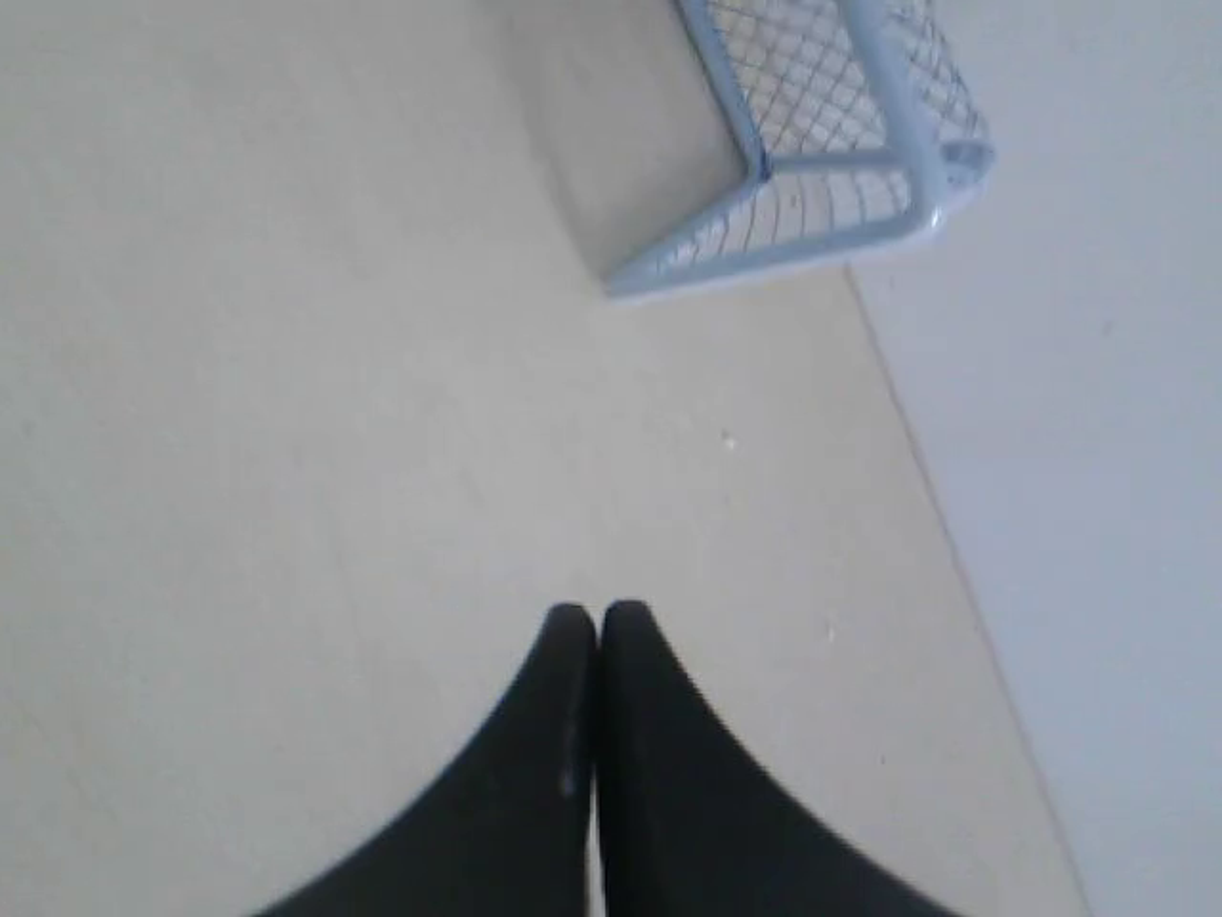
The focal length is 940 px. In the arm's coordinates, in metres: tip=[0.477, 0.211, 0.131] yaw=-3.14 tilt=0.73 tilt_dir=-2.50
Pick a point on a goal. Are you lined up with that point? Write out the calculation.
Goal: at (772, 255)
Where the gripper would land, going straight down: (263, 569)
Error right in the picture ≈ 0.099 m
Error up in the picture ≈ 0.080 m
Picture right, in the arm's axes = (cos(yaw), sin(yaw)) = (cos(-3.14), sin(-3.14)) = (-1.000, -0.002)
Picture up, in the arm's axes = (-sin(yaw), cos(yaw)) = (0.002, -1.000)
Move = error right * picture right + error up * picture up = 0.099 * (-1.000, -0.002) + 0.080 * (0.002, -1.000) = (-0.099, -0.080) m
Target = tip + move = (0.477, 0.211) + (-0.099, -0.080) = (0.378, 0.131) m
Length of the move = sqrt((-0.099)^2 + (-0.080)^2) = 0.127 m
Lined up (within 0.02 m)? 0.127 >= 0.02, so no
